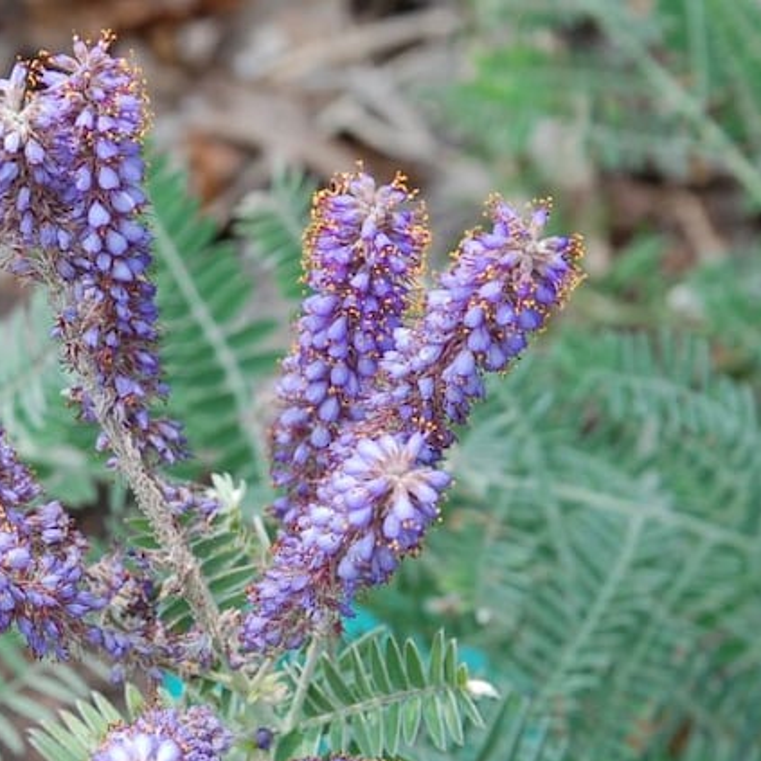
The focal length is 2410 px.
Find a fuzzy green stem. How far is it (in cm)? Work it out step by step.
Position in the image: (153, 508)
Edges: (71, 342), (229, 659)
Size in the image = √((229 - 71)² + (659 - 342)²) = 354 px
True size ≈ 4.9 cm
Depth = focal length · true size / size in the image = 2410 · 4.9 / 354 = 33.4 cm
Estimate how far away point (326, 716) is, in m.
0.347
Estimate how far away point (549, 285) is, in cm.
30.3
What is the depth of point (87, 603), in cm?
32.7
